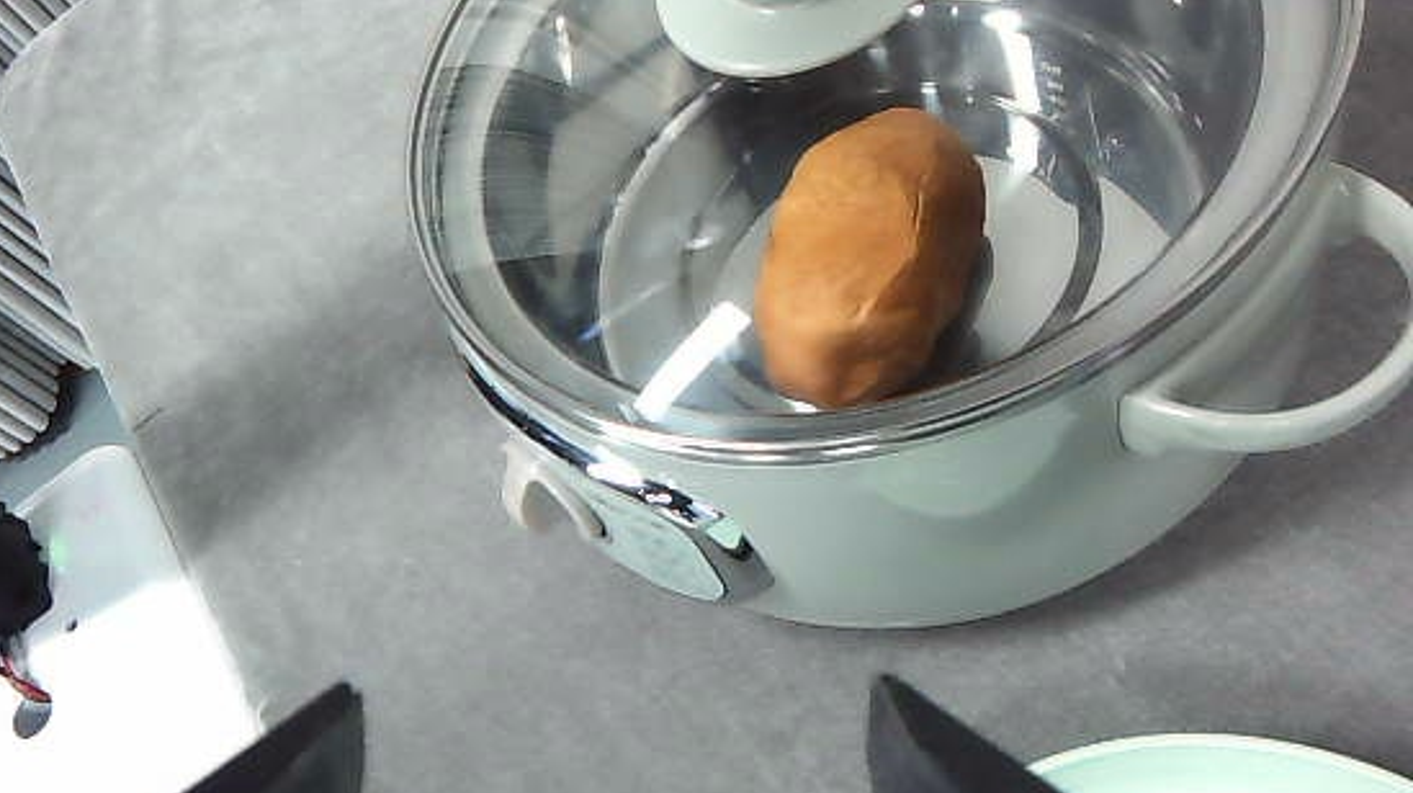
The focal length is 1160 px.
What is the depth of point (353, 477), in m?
0.477
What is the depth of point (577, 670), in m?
0.403
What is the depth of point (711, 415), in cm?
27.7
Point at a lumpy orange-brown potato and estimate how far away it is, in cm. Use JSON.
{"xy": [878, 222], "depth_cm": 31.5}
